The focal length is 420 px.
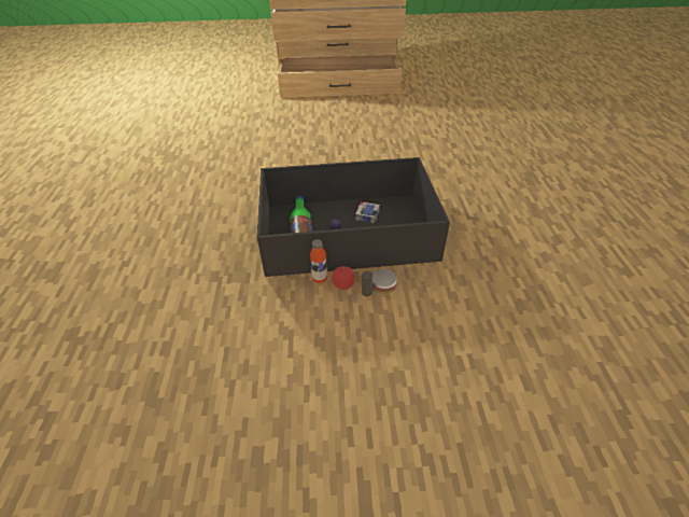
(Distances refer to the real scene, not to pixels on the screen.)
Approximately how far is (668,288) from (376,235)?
94.1 cm

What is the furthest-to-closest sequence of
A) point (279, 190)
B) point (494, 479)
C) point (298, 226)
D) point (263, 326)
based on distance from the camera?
1. point (279, 190)
2. point (298, 226)
3. point (263, 326)
4. point (494, 479)

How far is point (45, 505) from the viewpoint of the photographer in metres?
0.910

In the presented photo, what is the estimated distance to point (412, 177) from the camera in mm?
1663

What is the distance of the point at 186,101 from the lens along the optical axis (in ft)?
7.931

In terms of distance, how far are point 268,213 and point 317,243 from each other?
16.28 inches

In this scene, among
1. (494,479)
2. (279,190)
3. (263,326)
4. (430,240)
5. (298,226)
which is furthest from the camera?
(279,190)

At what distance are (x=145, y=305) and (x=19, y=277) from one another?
18.92 inches

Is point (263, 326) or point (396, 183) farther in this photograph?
point (396, 183)

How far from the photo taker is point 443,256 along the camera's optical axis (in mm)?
1429

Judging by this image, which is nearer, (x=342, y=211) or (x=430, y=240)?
(x=430, y=240)

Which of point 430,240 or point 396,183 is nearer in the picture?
point 430,240

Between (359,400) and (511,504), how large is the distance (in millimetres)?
400

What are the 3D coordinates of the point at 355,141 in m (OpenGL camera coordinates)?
(0.055, 0.567, -2.057)

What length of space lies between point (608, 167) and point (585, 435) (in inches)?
52.13

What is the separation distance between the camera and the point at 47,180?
1.838 metres

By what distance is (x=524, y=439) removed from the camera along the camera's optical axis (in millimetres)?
1001

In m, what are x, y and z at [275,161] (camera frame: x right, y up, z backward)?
(-0.317, 0.444, -1.934)

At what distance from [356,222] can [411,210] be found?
0.226 metres

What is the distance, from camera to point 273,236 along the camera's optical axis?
128.7 centimetres

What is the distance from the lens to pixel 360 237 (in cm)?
132.8

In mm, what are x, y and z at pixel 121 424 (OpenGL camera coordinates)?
(-547, -407, -1039)

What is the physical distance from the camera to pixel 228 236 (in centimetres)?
155.2
